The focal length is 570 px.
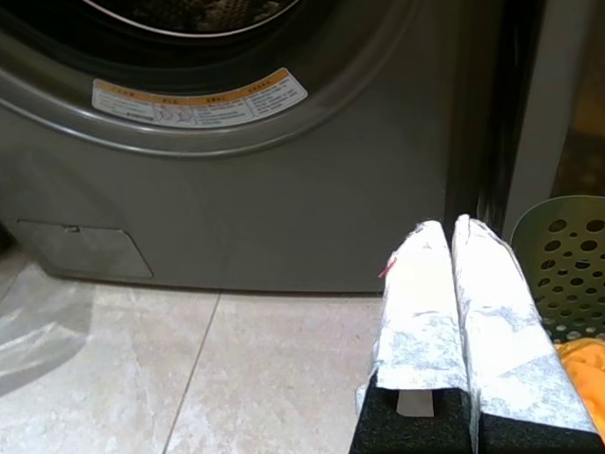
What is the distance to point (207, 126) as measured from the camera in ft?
2.210

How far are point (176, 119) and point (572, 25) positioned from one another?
1.410 feet

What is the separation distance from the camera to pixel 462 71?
0.554m

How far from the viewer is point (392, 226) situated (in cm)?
72.9

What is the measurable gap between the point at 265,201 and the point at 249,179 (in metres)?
0.039

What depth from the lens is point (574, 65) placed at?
500mm

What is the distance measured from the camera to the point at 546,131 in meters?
0.569

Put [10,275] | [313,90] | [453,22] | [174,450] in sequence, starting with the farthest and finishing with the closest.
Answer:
1. [10,275]
2. [174,450]
3. [313,90]
4. [453,22]

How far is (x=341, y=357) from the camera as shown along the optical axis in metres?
0.803

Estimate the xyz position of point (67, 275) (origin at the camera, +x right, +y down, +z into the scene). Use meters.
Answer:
(-0.358, 0.077, 0.945)

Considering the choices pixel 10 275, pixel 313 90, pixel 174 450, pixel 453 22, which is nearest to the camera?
pixel 453 22

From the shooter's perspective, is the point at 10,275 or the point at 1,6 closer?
the point at 1,6

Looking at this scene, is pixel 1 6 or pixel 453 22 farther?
pixel 1 6

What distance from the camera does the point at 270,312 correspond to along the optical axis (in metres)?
0.872

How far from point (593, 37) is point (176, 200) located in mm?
512

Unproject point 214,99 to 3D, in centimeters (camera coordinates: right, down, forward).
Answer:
(-9.3, -13.8, 65.7)

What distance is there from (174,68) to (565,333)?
56.4 centimetres

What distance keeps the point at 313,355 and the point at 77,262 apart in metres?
0.378

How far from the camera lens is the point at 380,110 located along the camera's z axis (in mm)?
598

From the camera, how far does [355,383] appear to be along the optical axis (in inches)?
30.39

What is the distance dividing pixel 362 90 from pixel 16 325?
0.661m

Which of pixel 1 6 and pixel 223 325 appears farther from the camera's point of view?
pixel 223 325

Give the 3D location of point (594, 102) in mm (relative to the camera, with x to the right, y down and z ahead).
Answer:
(282, -123, 518)
